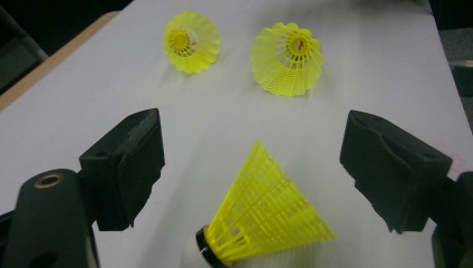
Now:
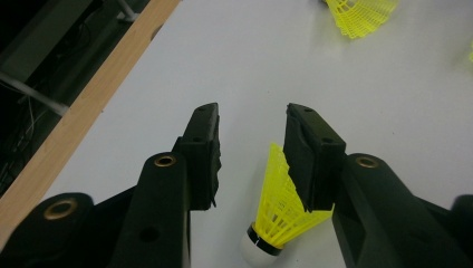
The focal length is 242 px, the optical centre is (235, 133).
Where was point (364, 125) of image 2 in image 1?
[184, 136]
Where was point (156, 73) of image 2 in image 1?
[25, 112]
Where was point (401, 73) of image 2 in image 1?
[219, 95]
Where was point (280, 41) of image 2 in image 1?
[138, 80]
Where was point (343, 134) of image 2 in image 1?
[166, 145]
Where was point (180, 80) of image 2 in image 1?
[44, 117]
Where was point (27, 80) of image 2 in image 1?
out of view
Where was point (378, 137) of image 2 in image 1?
[192, 144]
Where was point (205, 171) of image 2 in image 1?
on the gripper
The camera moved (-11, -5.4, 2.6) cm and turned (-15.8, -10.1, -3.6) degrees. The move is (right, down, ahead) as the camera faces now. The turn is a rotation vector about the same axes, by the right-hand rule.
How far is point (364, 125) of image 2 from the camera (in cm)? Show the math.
In image 1: (184, 136)
Lens distortion: small
Without the rotation = (184, 136) rotated by (15.8, 10.1, 3.6) degrees = (229, 66)
Shift in x = 229 − 364 = -135 px
Pixels from centre = 229 − 235 = -6 px
Depth = (focal length × move right − pixels from centre × move ahead) / shift = (242 × (-11) − (-6) × 2.6) / (-135) = (-2662 − (-15.6)) / (-135) = -2646.4 / (-135) = 19.6 cm
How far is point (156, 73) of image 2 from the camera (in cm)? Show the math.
In image 1: (25, 112)
Lens distortion: small
Without the rotation = (25, 112) rotated by (15.8, 10.1, 3.6) degrees = (83, 37)
Shift in x = 83 − 156 = -73 px
Pixels from centre = 83 − 235 = -152 px
Depth = (focal length × move right − pixels from centre × move ahead) / shift = (242 × (-11) − (-152) × 2.6) / (-73) = (-2662 − (-395.2)) / (-73) = -2266.8 / (-73) = 31.1 cm
